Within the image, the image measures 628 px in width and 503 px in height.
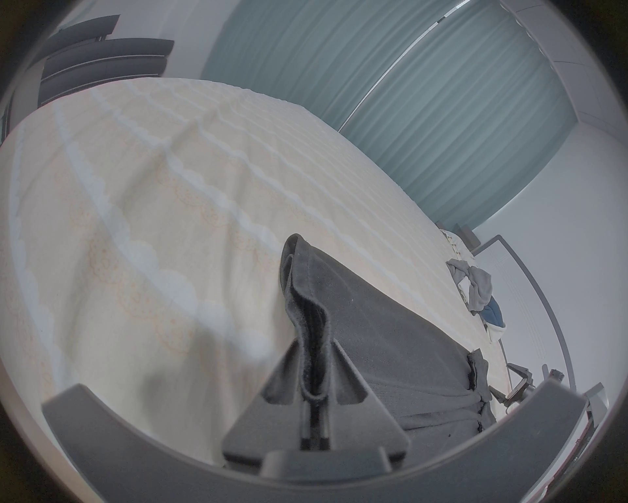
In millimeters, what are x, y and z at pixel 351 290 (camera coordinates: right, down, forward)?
(35, 35, 149)

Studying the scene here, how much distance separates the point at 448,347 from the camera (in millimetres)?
199

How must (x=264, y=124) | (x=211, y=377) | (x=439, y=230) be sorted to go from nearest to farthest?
(x=211, y=377)
(x=264, y=124)
(x=439, y=230)

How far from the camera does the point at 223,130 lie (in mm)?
191

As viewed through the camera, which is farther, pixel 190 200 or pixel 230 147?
pixel 230 147

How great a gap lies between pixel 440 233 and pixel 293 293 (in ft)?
4.63

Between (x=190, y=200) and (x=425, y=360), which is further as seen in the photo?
(x=425, y=360)

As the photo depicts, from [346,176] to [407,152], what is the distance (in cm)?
128.1

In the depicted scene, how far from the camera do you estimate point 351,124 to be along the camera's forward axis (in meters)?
1.18

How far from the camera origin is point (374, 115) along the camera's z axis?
1.08 m

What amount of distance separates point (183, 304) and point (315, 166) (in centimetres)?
30.1

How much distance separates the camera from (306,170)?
10.26 inches

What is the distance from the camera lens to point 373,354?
4.84 inches

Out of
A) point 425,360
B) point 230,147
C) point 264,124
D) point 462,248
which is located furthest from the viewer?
point 462,248

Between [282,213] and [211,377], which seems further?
[282,213]

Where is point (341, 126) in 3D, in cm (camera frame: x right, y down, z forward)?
(24.3, -104.9, 120.6)

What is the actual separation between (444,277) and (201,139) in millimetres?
643

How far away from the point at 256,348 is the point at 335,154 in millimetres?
525

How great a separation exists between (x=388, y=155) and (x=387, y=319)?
153.0cm

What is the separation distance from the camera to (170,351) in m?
0.06

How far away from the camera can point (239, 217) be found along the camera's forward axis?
12.7 centimetres

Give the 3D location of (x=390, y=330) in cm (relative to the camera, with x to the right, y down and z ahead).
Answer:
(7.7, 7.8, 15.0)

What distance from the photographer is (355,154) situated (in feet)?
2.40
